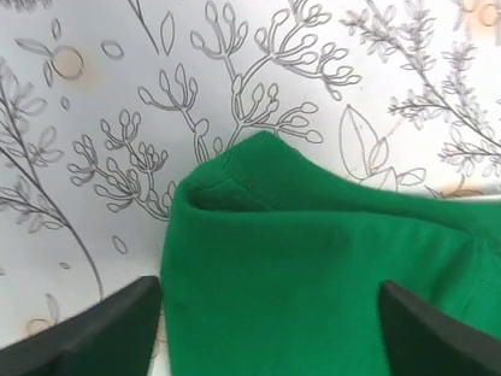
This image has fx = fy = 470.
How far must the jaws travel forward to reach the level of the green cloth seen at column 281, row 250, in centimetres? around 1.8 cm
